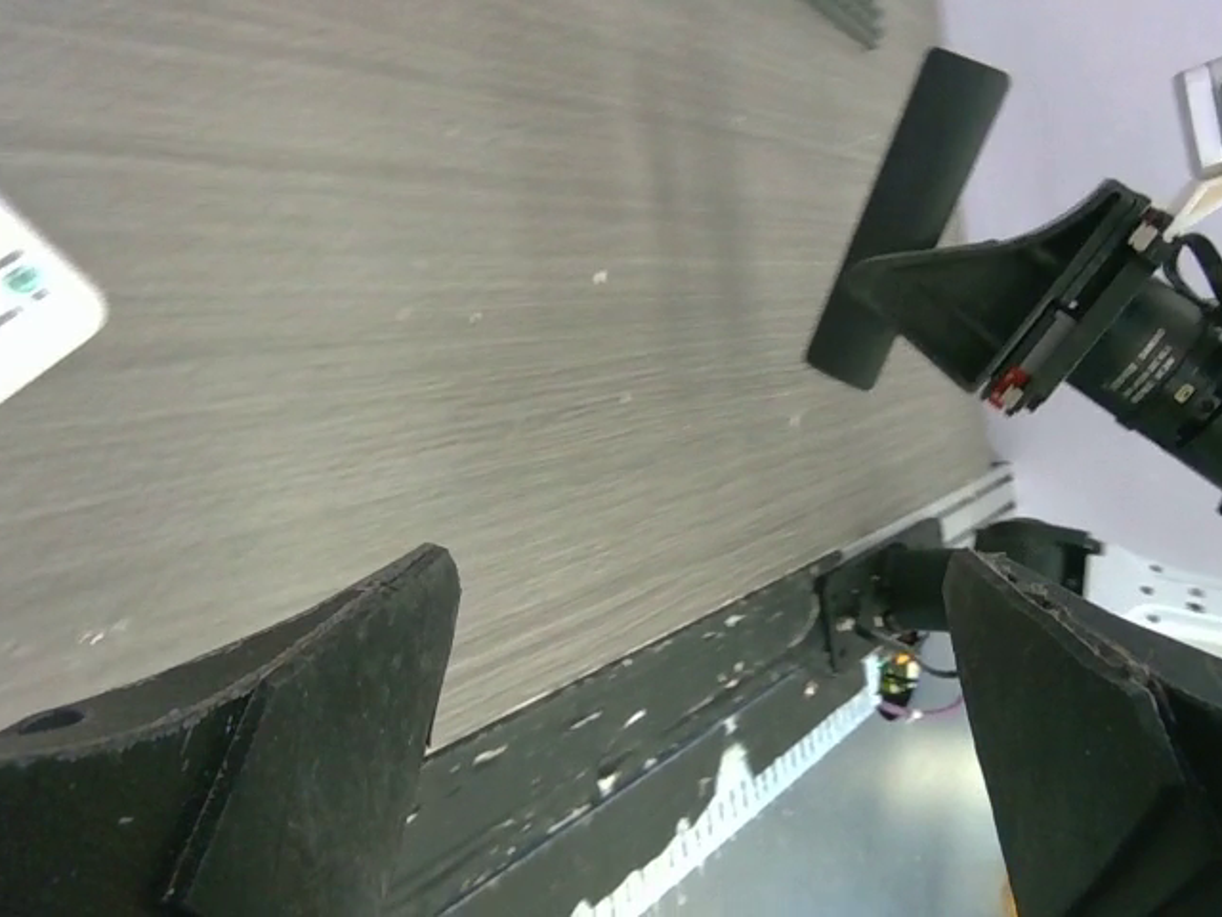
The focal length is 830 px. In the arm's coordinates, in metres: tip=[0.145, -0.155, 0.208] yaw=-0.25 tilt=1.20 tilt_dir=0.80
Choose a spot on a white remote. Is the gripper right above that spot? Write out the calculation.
White remote: at (14, 306)
Where the gripper would land: (237, 543)
Error right in the image ≈ -0.066 m
Error up in the image ≈ 0.064 m
Image right, in the arm's axes = (cos(yaw), sin(yaw)) = (cos(-0.25), sin(-0.25)) = (0.969, -0.247)
Image up, in the arm's axes = (-sin(yaw), cos(yaw)) = (0.247, 0.969)
Move = error right × image right + error up × image up = -0.066 × (0.969, -0.247) + 0.064 × (0.247, 0.969) = (-0.048, 0.078) m
Target = tip + move = (0.145, -0.155) + (-0.048, 0.078) = (0.097, -0.077) m
Length of the move = √((-0.048)² + 0.078²) = 0.092 m
Lined up (within 0.02 m)? 0.092 ≥ 0.02, so no
